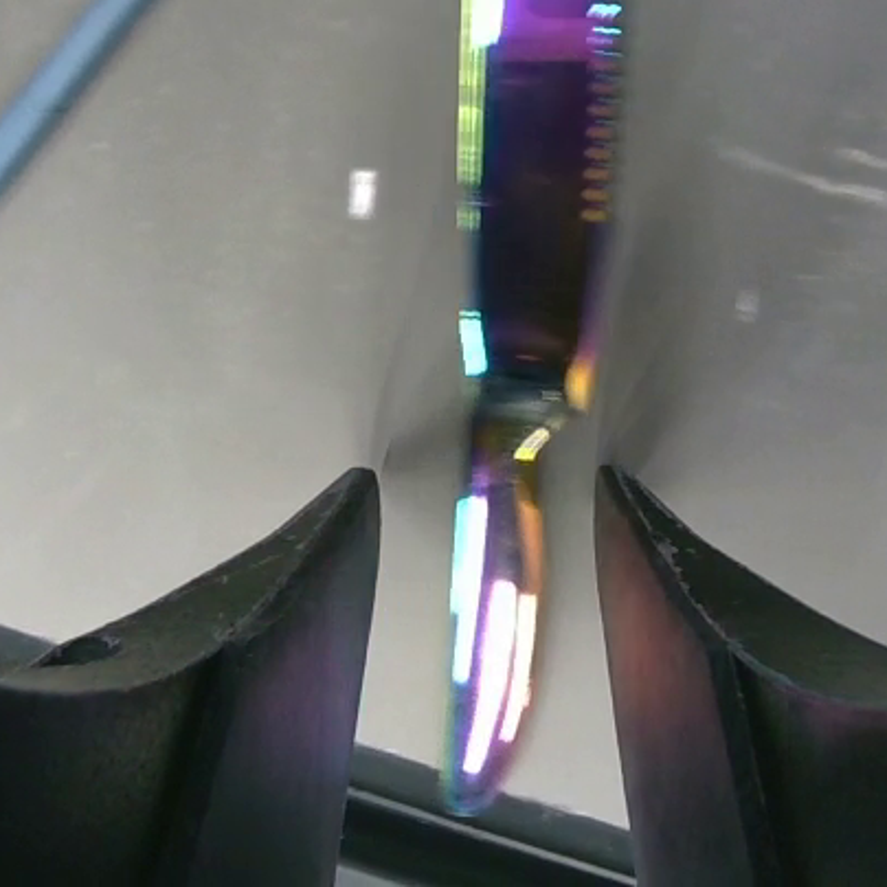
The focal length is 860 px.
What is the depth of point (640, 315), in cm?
13.6
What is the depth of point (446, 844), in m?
0.199
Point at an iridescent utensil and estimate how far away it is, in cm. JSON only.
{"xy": [543, 7], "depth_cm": 11.7}
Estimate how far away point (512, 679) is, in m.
0.172
